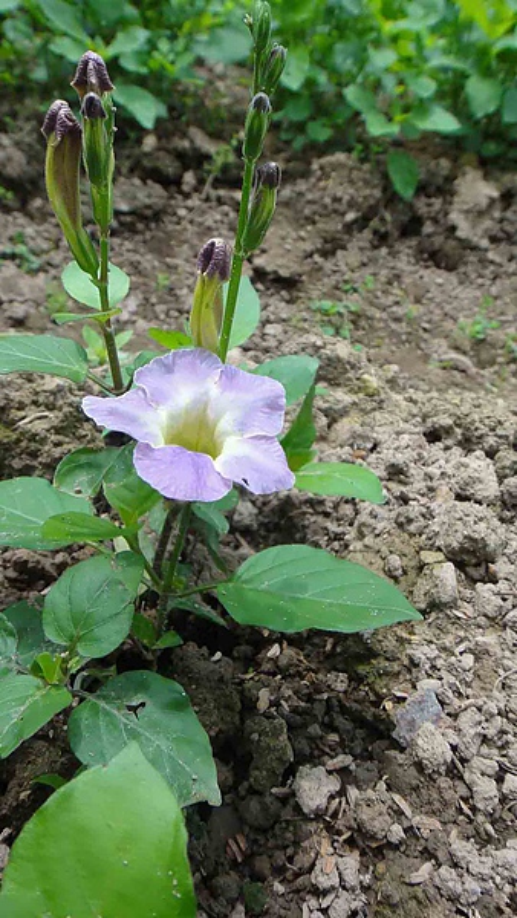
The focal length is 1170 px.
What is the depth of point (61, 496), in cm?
22.5
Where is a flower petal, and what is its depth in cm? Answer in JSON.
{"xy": [181, 473], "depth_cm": 19.3}
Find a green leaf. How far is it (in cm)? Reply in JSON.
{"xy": [311, 592], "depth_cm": 22.0}
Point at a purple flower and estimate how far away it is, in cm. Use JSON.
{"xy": [201, 426], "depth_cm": 21.3}
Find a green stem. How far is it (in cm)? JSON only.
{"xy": [236, 259], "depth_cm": 21.4}
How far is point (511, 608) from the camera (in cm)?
25.0
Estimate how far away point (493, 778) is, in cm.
22.4
